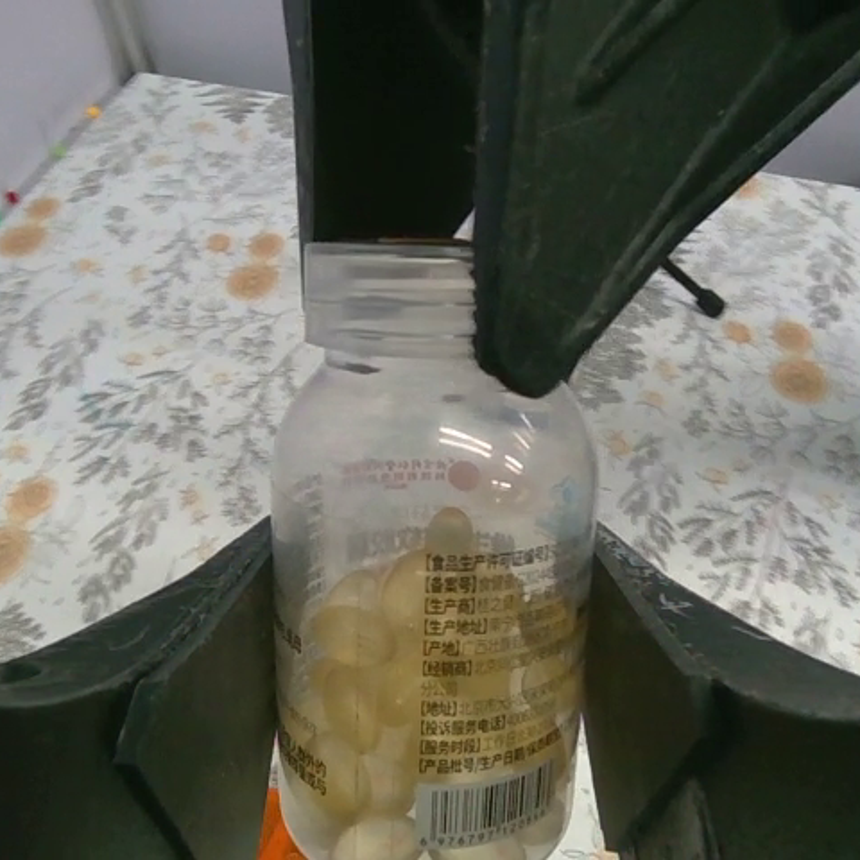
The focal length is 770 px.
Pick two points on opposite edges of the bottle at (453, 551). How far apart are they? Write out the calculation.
Physical span ≈ 4.5 cm
Endpoints: (275, 551), (590, 551)
Span in the image = 590 − 275 = 315 px
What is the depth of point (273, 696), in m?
0.123
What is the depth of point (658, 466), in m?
0.491
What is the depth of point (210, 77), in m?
0.777
